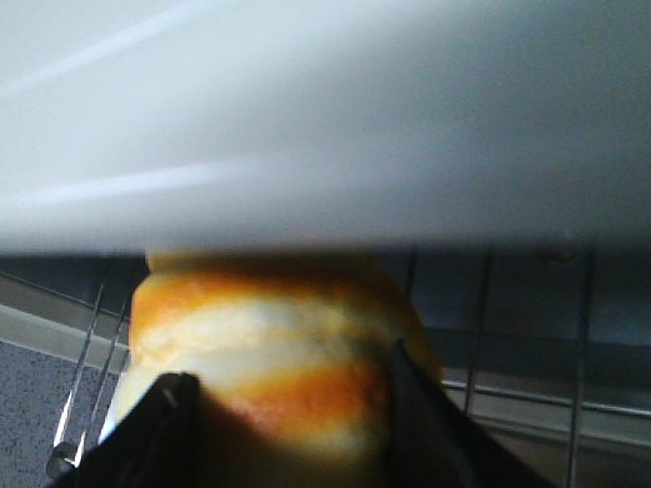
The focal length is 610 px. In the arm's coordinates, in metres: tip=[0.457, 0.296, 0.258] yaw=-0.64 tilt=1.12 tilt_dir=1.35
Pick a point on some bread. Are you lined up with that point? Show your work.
Bread: pixel (288, 336)
Going straight down, the gripper lands at: (293, 415)
Offset right in the image ≈ 0.017 m
Offset up in the image ≈ 0.003 m
Image right, in the arm's axes = (cos(yaw), sin(yaw)) = (cos(-0.64), sin(-0.64)) = (0.802, -0.597)
Image up, in the arm's axes = (-sin(yaw), cos(yaw)) = (0.597, 0.802)
Move = offset right × image right + offset up × image up = 0.017 × (0.802, -0.597) + 0.003 × (0.597, 0.802) = (0.015, -0.008) m
Goal = tip + move = (0.457, 0.296) + (0.015, -0.008) = (0.472, 0.288) m
Distance to move = √(0.015² + (-0.008)²) = 0.017 m
Lined up (within 0.02 m)? 0.017 < 0.02, so yes
